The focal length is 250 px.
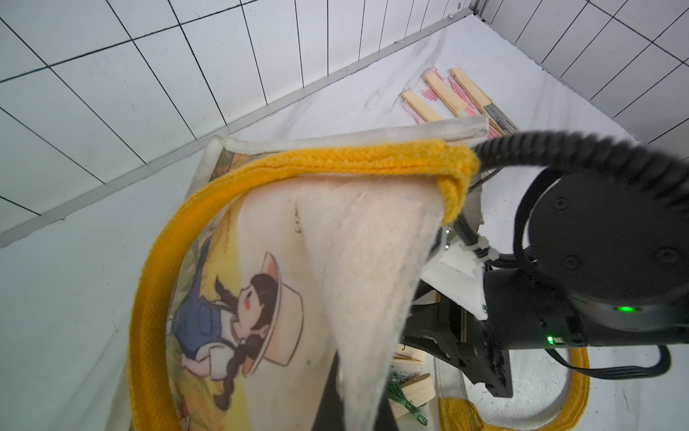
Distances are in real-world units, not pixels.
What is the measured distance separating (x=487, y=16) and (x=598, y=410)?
0.774 metres

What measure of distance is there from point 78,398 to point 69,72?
0.312 meters

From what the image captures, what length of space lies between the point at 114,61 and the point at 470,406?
53.1cm

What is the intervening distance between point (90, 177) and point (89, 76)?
13.8cm

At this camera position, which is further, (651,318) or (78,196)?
(78,196)

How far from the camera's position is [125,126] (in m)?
0.339

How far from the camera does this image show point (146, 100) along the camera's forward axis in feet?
1.093

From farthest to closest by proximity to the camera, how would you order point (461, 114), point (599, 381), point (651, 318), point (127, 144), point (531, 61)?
point (531, 61) → point (461, 114) → point (127, 144) → point (599, 381) → point (651, 318)

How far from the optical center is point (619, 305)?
95 millimetres

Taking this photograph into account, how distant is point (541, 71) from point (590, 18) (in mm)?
117

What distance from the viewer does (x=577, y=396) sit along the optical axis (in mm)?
290

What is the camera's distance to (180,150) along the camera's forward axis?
0.397m

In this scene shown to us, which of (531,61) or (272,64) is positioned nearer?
(272,64)

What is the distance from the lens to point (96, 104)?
1.000ft

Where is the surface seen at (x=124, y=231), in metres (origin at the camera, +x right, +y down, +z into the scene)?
(-0.282, 0.019, 0.334)

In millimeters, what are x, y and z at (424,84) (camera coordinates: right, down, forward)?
(154, -233, 480)

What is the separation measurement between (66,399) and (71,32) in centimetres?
33.8

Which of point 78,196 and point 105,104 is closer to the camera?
point 105,104

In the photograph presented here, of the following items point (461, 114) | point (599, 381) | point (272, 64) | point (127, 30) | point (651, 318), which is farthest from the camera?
point (461, 114)

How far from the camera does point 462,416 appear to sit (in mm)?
271

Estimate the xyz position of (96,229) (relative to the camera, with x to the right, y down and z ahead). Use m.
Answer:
(-0.316, 0.017, 0.333)

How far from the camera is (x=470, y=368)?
0.579 feet

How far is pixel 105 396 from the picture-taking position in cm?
26.4
